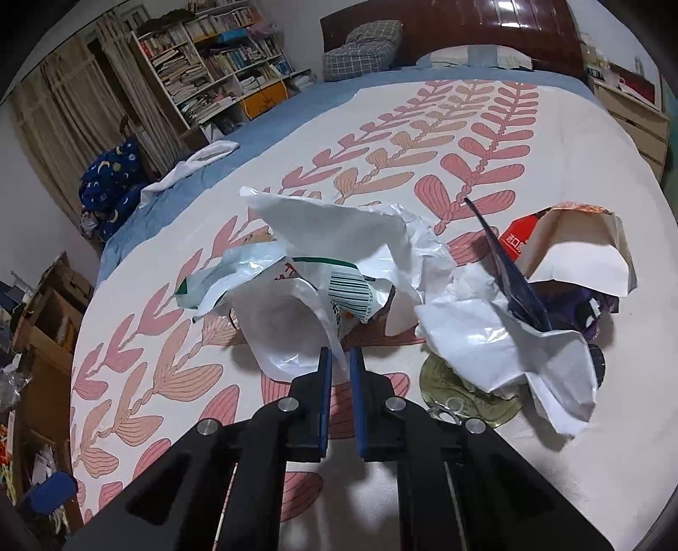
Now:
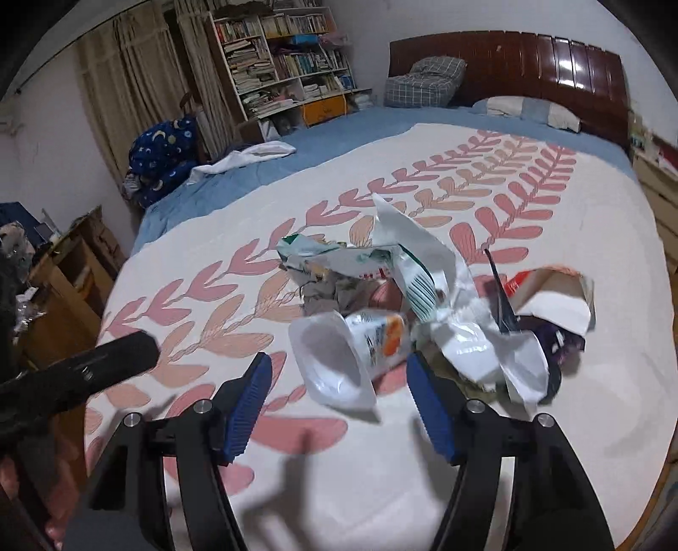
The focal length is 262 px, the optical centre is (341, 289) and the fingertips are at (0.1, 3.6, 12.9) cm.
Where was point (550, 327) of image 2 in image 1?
[580, 293]
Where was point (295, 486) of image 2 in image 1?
out of view
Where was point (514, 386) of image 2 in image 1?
[542, 405]
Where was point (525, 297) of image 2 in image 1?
[535, 254]
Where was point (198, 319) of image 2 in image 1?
[149, 359]
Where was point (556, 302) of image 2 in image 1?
[584, 256]
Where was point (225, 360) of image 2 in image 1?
[178, 406]
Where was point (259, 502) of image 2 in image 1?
out of view
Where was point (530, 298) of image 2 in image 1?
[543, 255]
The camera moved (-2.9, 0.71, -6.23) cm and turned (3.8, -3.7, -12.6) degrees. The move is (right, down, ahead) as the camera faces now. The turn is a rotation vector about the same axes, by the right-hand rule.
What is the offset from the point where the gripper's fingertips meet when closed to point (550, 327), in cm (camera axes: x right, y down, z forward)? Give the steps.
Match in image 1: (580, 293)
Lens distortion: too large to triangulate
Depth ≈ 14.3 cm
Right of the camera ≈ 15.1 cm
Down from the camera ≈ 2.8 cm
From the fingertips = (right, down, depth) − fingertips = (15.1, 2.8, 14.3) − (0.1, 3.6, 12.9) = (15.0, -0.8, 1.4) cm
If I closed now, would that point be between the fingertips? no
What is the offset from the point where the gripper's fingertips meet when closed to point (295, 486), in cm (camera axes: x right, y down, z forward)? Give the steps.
Match in image 1: out of view, so can't triangulate
Depth ≈ 13.6 cm
Right of the camera ≈ -3.1 cm
Down from the camera ≈ 13.2 cm
From the fingertips = (right, down, depth) − fingertips = (-3.1, 13.2, 13.6) − (0.1, 3.6, 12.9) = (-3.2, 9.6, 0.7) cm
If I closed now, would that point be between the fingertips? no
